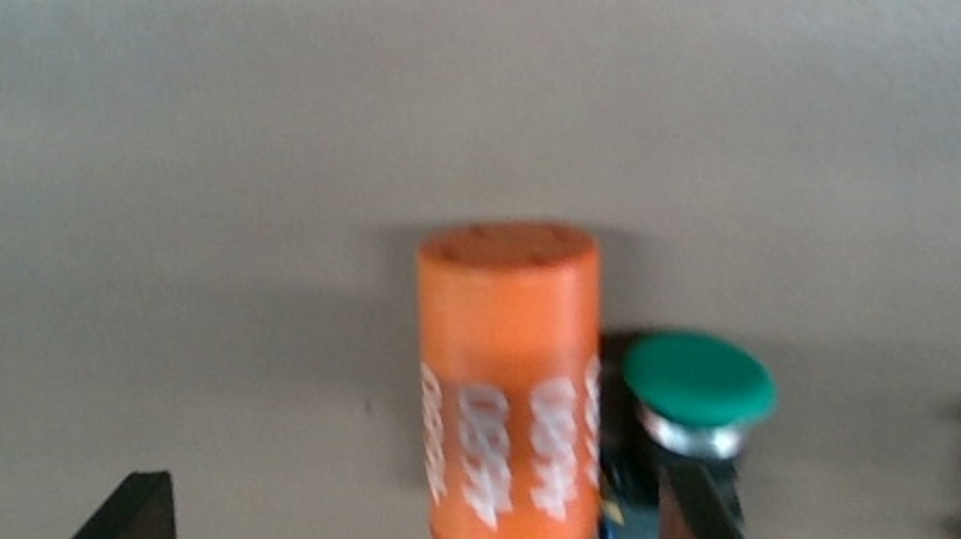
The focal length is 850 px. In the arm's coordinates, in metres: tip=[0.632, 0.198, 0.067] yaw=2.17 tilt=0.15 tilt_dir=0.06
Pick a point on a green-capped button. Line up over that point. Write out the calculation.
Green-capped button: at (694, 383)
Where the gripper would land: (443, 394)
Error right in the picture ~ 0.063 m
Error up in the picture ~ -0.004 m
Picture right, in the arm's axes = (cos(yaw), sin(yaw)) = (cos(2.17), sin(2.17)) = (-0.564, 0.826)
Picture up, in the arm's axes = (-sin(yaw), cos(yaw)) = (-0.826, -0.564)
Move = error right * picture right + error up * picture up = 0.063 * (-0.564, 0.826) + (-0.004) * (-0.826, -0.564) = (-0.032, 0.054) m
Goal = tip + move = (0.632, 0.198) + (-0.032, 0.054) = (0.600, 0.252) m
Length of the move = sqrt((-0.032)**2 + 0.054**2) = 0.063 m
Lined up to begin with (within 0.02 m)? 0.063 >= 0.02, so no
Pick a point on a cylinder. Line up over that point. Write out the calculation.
Cylinder: at (512, 400)
Where the gripper would land: (443, 394)
Error right in the picture ~ 0.017 m
Error up in the picture ~ 0.000 m
Picture right, in the arm's axes = (cos(yaw), sin(yaw)) = (cos(2.17), sin(2.17)) = (-0.564, 0.826)
Picture up, in the arm's axes = (-sin(yaw), cos(yaw)) = (-0.826, -0.564)
Move = error right * picture right + error up * picture up = 0.017 * (-0.564, 0.826) + 0.000 * (-0.826, -0.564) = (-0.010, 0.014) m
Goal = tip + move = (0.632, 0.198) + (-0.010, 0.014) = (0.622, 0.212) m
Length of the move = sqrt((-0.010)**2 + 0.014**2) = 0.017 m
Lined up to begin with (within 0.02 m)? 0.017 < 0.02, so yes
